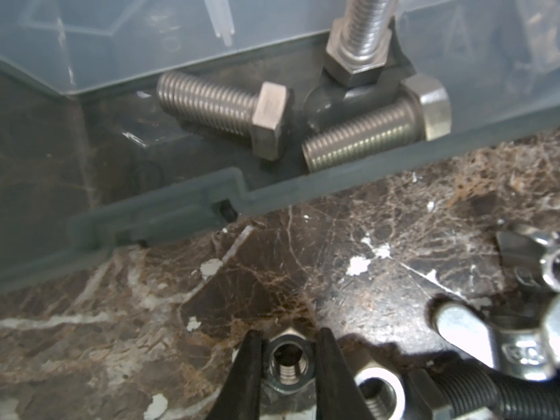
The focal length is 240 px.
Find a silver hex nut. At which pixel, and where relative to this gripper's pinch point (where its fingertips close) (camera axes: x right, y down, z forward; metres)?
(288,363), offset (0.002, 0.010, 0.005)

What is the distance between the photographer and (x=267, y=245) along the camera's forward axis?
0.102 metres

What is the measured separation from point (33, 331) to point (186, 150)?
95mm

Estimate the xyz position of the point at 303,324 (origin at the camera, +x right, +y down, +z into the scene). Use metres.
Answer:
(0.010, 0.046, 0.101)

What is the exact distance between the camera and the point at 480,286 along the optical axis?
10.1cm

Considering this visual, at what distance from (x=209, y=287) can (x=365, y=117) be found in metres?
0.089

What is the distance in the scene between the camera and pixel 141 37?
0.081m

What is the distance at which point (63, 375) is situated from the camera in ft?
0.330

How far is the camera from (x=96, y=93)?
0.100 m

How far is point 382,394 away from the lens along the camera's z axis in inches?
3.73

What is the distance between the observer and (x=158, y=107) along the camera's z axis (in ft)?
0.336

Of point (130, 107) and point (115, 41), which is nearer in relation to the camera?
point (115, 41)

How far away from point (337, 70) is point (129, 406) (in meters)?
0.156

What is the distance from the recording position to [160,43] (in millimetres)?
86

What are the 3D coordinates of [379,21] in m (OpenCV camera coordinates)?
(0.033, -0.058, 0.077)

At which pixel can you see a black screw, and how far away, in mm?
[529,400], 85 mm

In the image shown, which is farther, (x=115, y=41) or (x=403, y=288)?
(x=403, y=288)

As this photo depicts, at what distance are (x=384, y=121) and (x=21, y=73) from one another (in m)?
0.125
